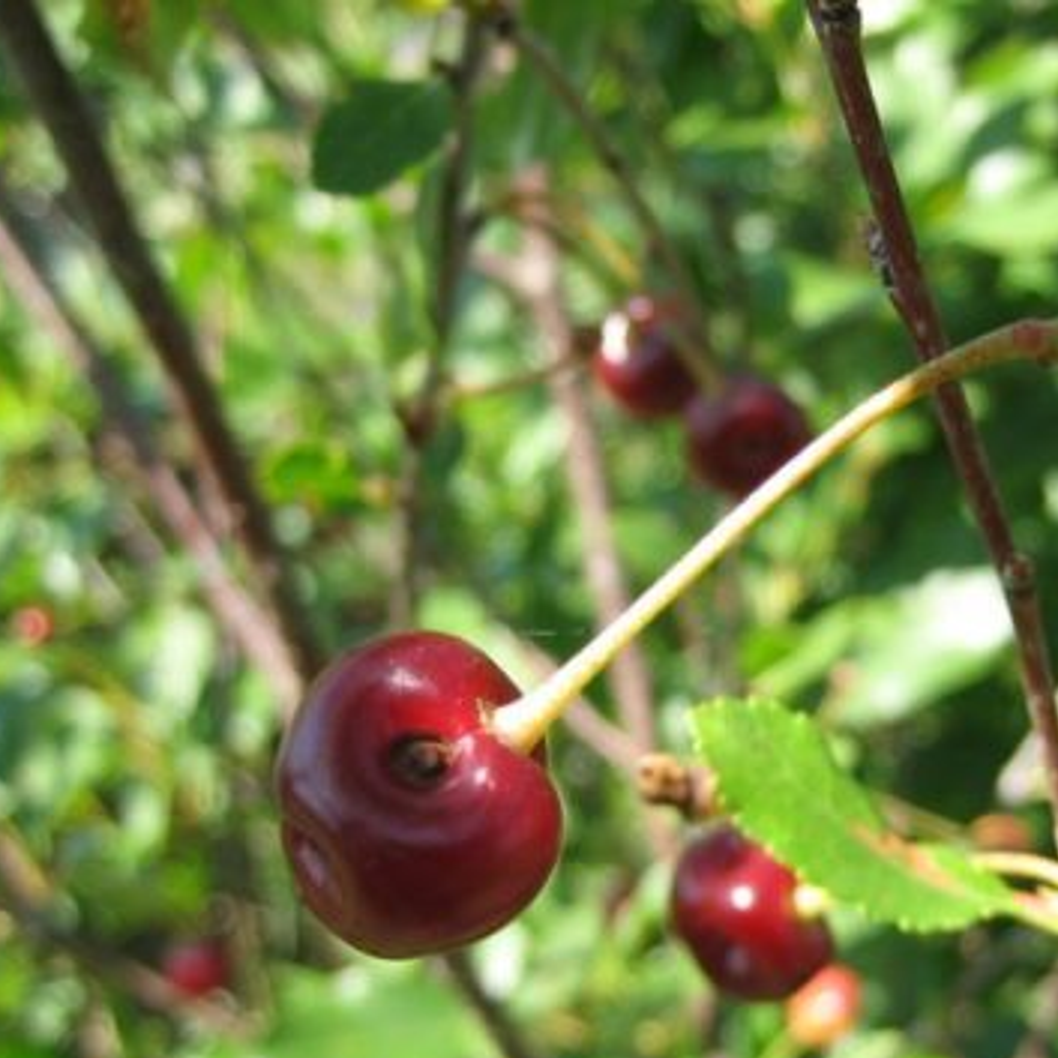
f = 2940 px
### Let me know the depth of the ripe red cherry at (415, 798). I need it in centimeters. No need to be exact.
16

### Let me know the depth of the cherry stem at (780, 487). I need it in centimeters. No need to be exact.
15

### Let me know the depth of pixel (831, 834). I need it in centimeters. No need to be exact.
19

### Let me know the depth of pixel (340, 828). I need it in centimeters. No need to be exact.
16

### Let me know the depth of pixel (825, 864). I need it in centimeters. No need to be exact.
18

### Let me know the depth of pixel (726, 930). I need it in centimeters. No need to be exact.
22

